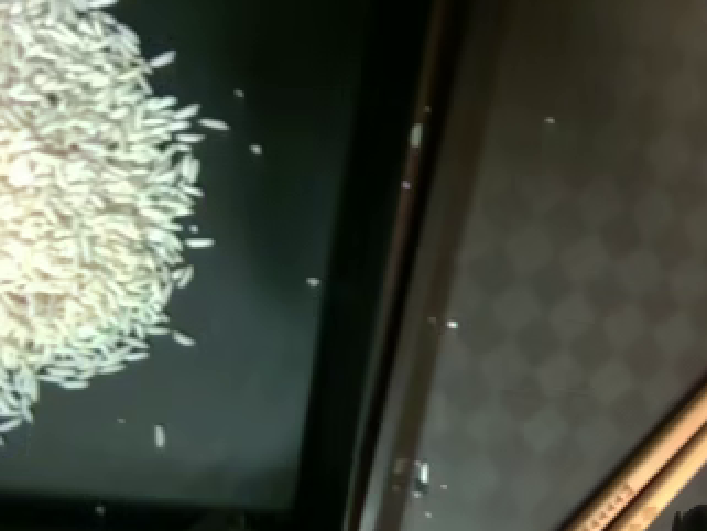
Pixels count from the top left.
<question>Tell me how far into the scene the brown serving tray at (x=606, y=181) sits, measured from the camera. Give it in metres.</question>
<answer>Close to 0.200 m.</answer>
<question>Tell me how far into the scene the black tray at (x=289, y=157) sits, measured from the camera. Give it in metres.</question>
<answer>Close to 0.192 m.</answer>
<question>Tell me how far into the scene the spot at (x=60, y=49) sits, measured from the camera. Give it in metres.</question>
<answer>Close to 0.182 m.</answer>
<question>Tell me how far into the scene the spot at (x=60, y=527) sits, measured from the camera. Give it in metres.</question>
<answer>Close to 0.200 m.</answer>
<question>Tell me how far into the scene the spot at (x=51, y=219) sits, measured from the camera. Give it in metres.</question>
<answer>Close to 0.186 m.</answer>
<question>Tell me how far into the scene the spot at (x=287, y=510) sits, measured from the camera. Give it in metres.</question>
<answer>Close to 0.205 m.</answer>
